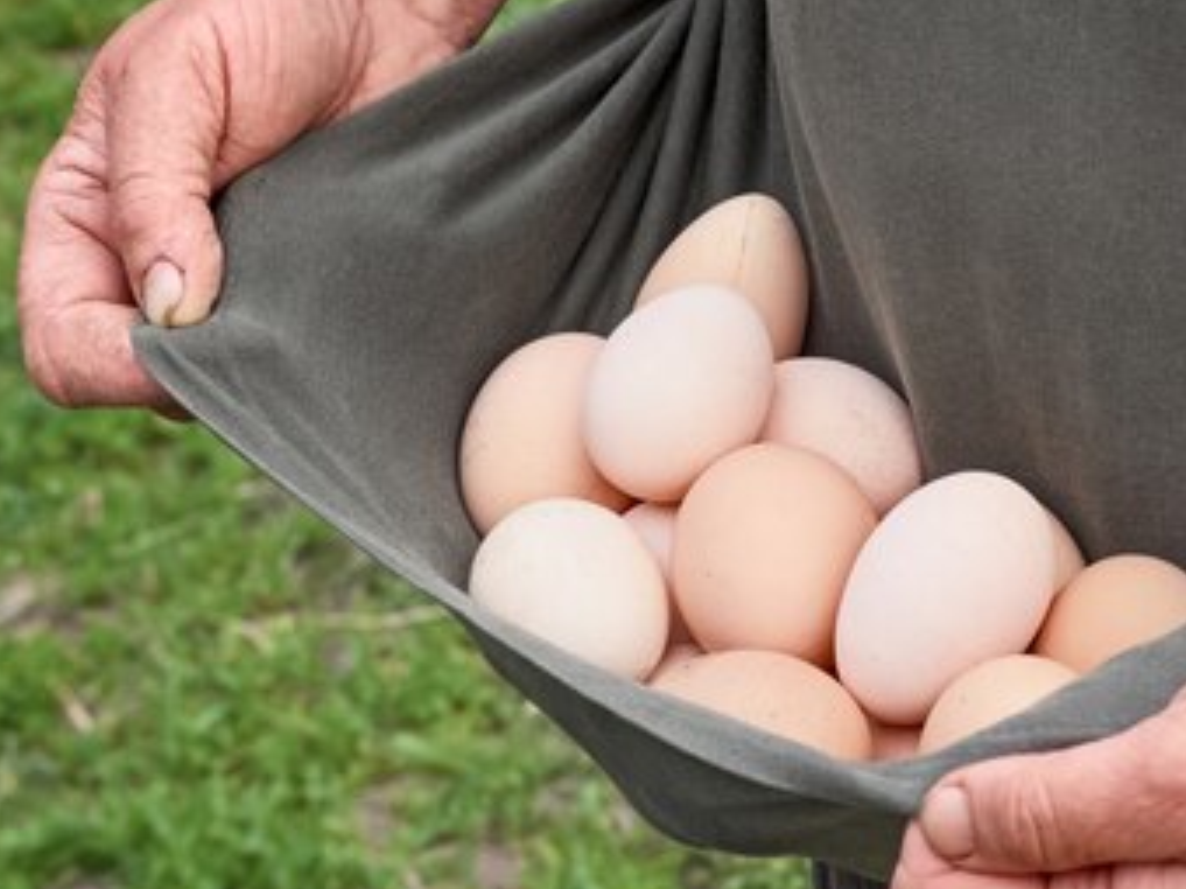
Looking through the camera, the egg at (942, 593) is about 979 mm away.
